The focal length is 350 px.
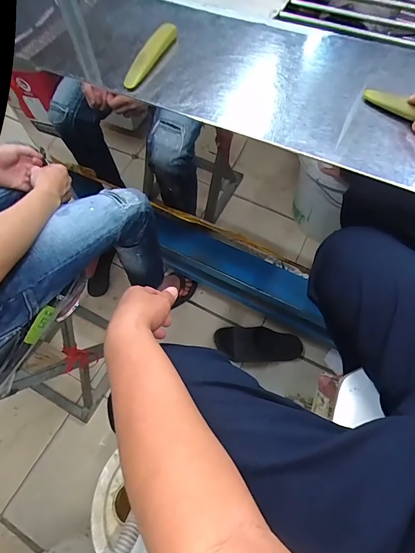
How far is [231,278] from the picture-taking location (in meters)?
1.03

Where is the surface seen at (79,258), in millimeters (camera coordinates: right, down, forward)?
(-220, -30, 608)

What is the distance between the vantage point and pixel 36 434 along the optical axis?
1.08 metres

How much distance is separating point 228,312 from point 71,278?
2.318ft

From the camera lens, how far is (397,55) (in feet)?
2.00

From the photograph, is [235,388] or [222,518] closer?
[222,518]

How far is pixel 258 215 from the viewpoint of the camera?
5.028ft

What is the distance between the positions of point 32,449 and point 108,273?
60.7 centimetres

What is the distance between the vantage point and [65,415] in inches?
42.03

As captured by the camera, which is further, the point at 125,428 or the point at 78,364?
the point at 78,364

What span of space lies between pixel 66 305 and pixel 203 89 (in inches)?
18.86

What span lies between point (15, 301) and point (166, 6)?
636 millimetres

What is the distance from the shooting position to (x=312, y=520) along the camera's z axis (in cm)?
32.0

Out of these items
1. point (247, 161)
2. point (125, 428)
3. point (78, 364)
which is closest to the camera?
point (125, 428)

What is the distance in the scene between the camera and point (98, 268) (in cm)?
129.0

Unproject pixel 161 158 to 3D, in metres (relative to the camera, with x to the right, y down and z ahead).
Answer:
(-0.103, -0.263, 0.793)

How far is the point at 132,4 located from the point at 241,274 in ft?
2.21

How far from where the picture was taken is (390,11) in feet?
2.51

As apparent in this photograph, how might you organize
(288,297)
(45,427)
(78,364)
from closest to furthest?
(78,364), (288,297), (45,427)

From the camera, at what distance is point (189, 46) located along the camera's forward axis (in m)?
0.65

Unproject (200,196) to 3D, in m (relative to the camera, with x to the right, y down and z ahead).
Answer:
(-0.029, -0.328, 1.458)

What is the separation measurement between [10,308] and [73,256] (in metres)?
0.13

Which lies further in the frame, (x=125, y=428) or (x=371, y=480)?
(x=371, y=480)
